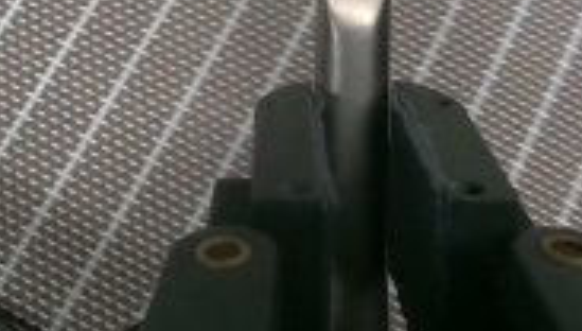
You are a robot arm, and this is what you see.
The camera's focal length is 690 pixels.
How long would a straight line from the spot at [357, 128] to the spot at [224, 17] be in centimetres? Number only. 5.2
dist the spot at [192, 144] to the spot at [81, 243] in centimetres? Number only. 2.7
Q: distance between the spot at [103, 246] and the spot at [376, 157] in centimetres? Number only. 5.9
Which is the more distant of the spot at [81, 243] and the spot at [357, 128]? spot at [81, 243]
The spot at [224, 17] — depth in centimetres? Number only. 13.6
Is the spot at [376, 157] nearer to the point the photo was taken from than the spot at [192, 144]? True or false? True.
